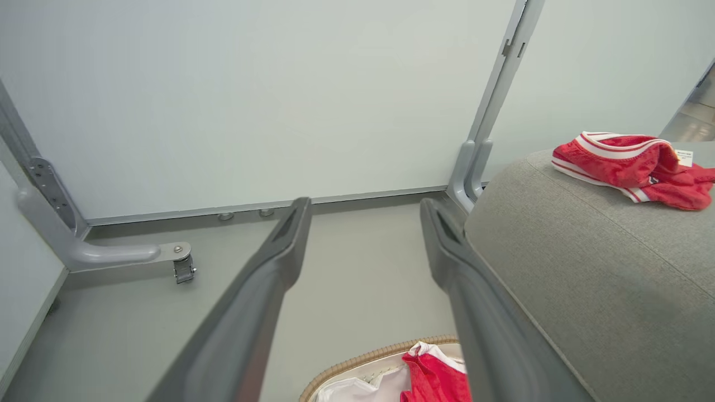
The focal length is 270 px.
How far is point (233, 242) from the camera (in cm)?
67.4
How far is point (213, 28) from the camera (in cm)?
44.8
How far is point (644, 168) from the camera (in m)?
0.347
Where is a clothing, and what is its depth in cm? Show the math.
Location: (627, 162)
Endpoints: (629, 197), (638, 135)
Span in the image = √((638 − 629)² + (197 − 135)²) = 63 px
Actual span ≈ 8.8 cm
Distance from the camera = focal length × actual span ÷ span in the image = 270 × 8.8 ÷ 63 = 37.7 cm
